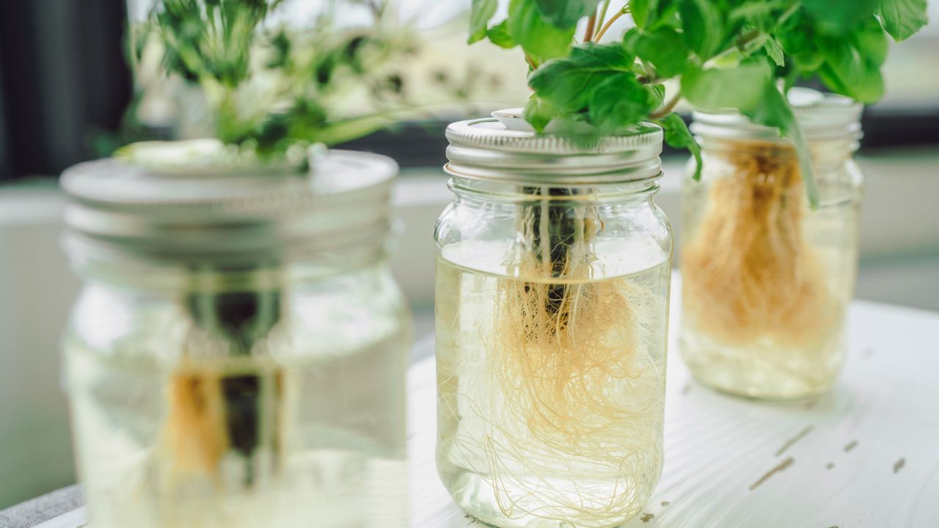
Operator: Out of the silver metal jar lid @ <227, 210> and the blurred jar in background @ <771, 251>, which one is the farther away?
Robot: the blurred jar in background
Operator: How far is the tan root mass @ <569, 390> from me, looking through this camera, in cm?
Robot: about 36.4cm
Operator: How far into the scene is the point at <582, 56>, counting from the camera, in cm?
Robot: about 32.6cm
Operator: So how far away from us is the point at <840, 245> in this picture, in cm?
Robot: about 47.1cm
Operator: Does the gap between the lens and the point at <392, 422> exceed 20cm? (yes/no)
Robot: yes
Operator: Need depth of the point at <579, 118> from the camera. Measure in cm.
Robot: about 33.7cm
